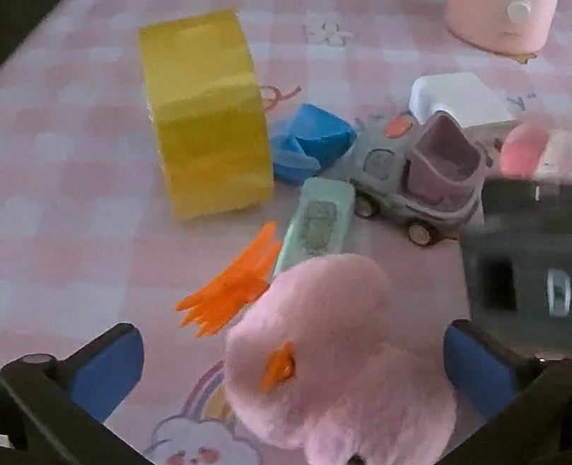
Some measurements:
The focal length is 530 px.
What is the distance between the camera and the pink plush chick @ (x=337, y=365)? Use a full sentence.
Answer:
The scene depth at the pink plush chick @ (x=337, y=365) is 14.9 centimetres.
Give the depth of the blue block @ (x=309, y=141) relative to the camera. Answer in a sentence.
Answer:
The distance from the camera to the blue block @ (x=309, y=141) comes out to 24.9 centimetres.
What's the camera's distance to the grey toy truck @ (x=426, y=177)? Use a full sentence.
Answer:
The grey toy truck @ (x=426, y=177) appears at a camera distance of 21.6 centimetres.
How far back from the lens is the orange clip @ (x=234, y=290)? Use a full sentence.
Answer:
Measured from the camera, the orange clip @ (x=234, y=290) is 16.8 centimetres away.
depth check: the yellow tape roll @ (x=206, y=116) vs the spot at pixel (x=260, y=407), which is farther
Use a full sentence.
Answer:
Of the yellow tape roll @ (x=206, y=116) and the spot at pixel (x=260, y=407), the more remote from the camera is the yellow tape roll @ (x=206, y=116).
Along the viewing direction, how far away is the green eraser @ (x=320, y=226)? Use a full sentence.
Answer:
From where the picture was taken, the green eraser @ (x=320, y=226) is about 22.0 centimetres away.
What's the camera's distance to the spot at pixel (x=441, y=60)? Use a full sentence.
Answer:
Measured from the camera, the spot at pixel (x=441, y=60) is 34.8 centimetres away.
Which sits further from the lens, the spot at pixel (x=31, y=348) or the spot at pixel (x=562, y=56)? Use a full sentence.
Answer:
Depth comparison of the spot at pixel (x=562, y=56) and the spot at pixel (x=31, y=348): the farther is the spot at pixel (x=562, y=56).
